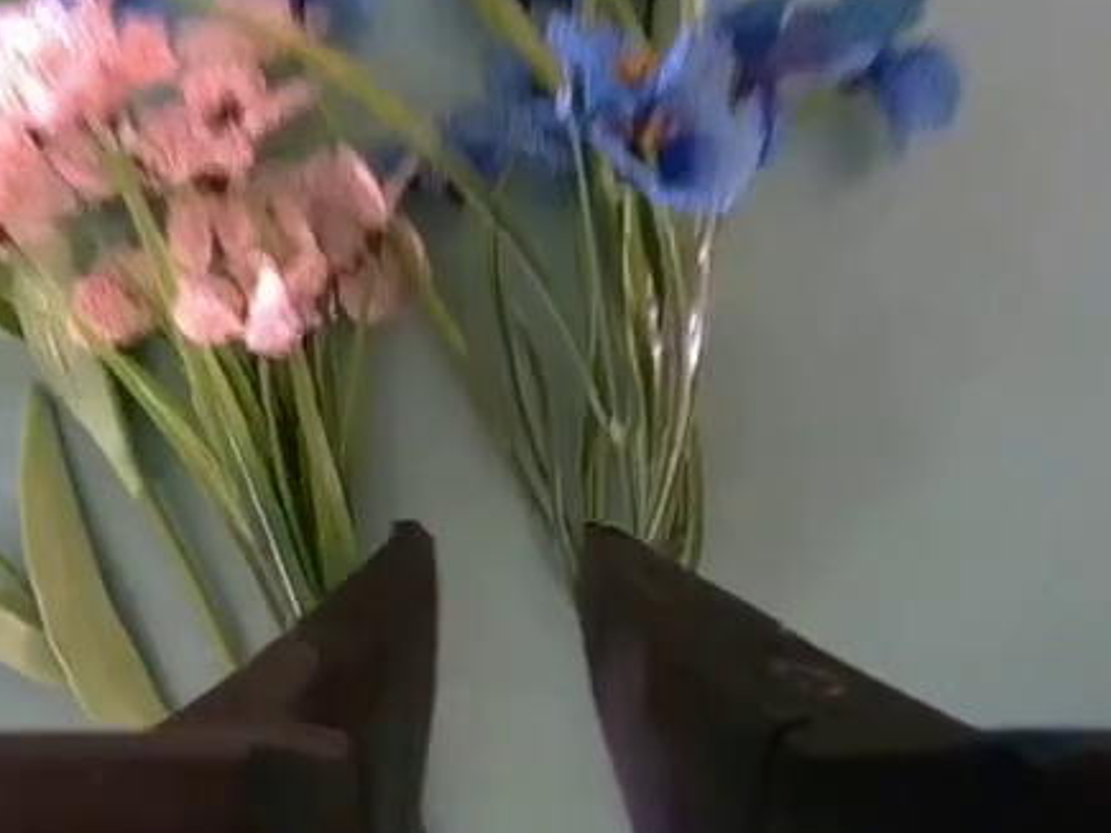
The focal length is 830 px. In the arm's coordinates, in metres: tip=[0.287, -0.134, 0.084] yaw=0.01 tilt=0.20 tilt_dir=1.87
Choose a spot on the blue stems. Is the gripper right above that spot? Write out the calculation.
Blue stems: pixel (634, 461)
Spot straight below the gripper: (502, 435)
Gap right in the picture ≈ 0.028 m
Gap up in the picture ≈ -0.001 m
Picture right, in the arm's axes = (cos(yaw), sin(yaw)) = (cos(0.01), sin(0.01)) = (1.000, 0.010)
Picture up, in the arm's axes = (-sin(yaw), cos(yaw)) = (-0.010, 1.000)
Move = gap right × picture right + gap up × picture up = 0.028 × (1.000, 0.010) + (-0.001) × (-0.010, 1.000) = (0.028, -0.001) m
New position = tip + move = (0.287, -0.134) + (0.028, -0.001) = (0.315, -0.135) m
Length of the move = √(0.028² + (-0.001)²) = 0.028 m
Lined up (within 0.02 m)? 0.028 ≥ 0.02, so no
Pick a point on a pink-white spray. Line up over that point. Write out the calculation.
Pink-white spray: pixel (208, 154)
Spot straight below the gripper: (502, 435)
Gap right in the picture ≈ -0.056 m
Gap up in the picture ≈ 0.061 m
Picture right, in the arm's axes = (cos(yaw), sin(yaw)) = (cos(0.01), sin(0.01)) = (1.000, 0.010)
Picture up, in the arm's axes = (-sin(yaw), cos(yaw)) = (-0.010, 1.000)
Move = gap right × picture right + gap up × picture up = -0.056 × (1.000, 0.010) + 0.061 × (-0.010, 1.000) = (-0.057, 0.060) m
New position = tip + move = (0.287, -0.134) + (-0.057, 0.060) = (0.230, -0.074) m
Length of the move = √((-0.057)² + 0.060²) = 0.083 m
Already lined up (within 0.02 m)? 0.083 ≥ 0.02, so no
